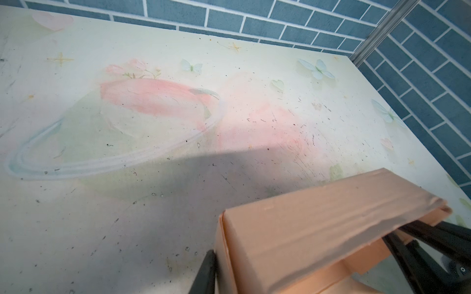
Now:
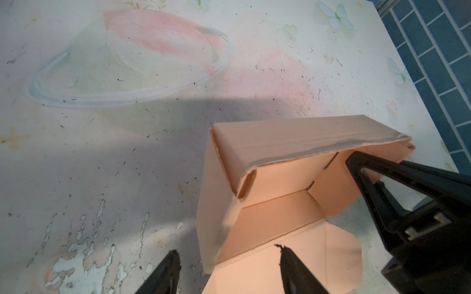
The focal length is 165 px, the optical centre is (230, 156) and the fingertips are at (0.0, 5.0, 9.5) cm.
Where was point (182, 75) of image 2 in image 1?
[174, 134]
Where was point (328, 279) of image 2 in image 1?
out of view
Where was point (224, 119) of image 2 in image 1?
[218, 175]
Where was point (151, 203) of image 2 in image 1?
[132, 287]
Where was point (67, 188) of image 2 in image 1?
[29, 279]
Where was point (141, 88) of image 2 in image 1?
[131, 151]
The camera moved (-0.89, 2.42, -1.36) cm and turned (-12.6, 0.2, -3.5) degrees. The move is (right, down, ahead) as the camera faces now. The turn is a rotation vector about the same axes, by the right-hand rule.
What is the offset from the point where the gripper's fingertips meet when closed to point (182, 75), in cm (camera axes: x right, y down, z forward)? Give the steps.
Match in image 1: (174, 134)
Lens distortion: small, but non-square pixels can throw off triangulation
Depth by eye ≈ 24.2 cm
Right of the camera ≈ -7.0 cm
Down from the camera ≈ -11.2 cm
From the fingertips = (right, down, depth) - fingertips = (-7.0, -11.2, 24.2) - (0.0, 5.0, 9.5) = (-7.0, -16.2, 14.7) cm
Is that point where the fingertips would close? no
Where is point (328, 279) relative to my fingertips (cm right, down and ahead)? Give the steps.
Match in image 1: out of view, so can't triangulate
Depth by eye ≈ 22.4 cm
Right of the camera ≈ 13.4 cm
Down from the camera ≈ 15.5 cm
From the fingertips = (right, down, depth) - fingertips = (13.4, 15.5, 22.4) - (0.0, 5.0, 9.5) = (13.4, 10.5, 12.9) cm
Is that point where the fingertips would close? no
